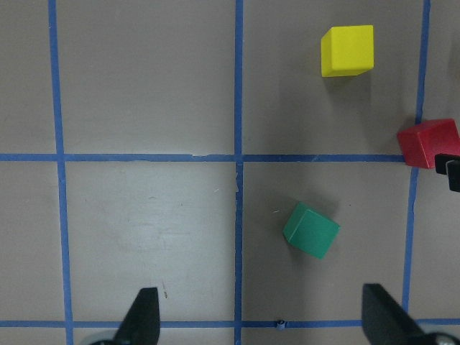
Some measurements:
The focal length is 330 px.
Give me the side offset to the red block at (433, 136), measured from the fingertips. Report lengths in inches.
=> Best guess: 9.0 in to the right.
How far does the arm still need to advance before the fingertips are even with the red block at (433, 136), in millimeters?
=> 252 mm or so.
